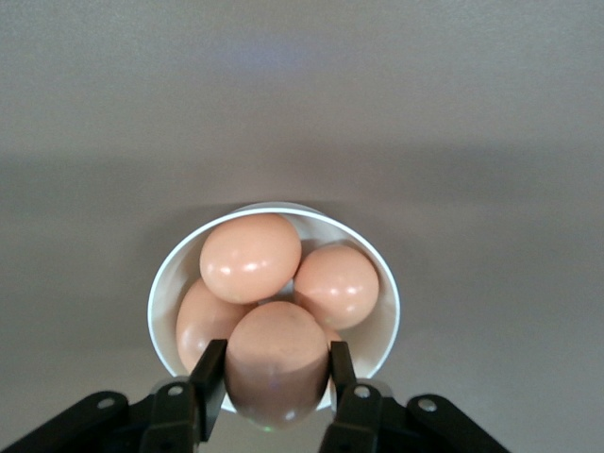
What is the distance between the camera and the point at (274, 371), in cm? 13.4
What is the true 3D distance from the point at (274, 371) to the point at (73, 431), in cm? 6.3
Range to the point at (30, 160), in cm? 18.3
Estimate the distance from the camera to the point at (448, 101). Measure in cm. 18.5
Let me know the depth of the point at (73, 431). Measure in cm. 9.7
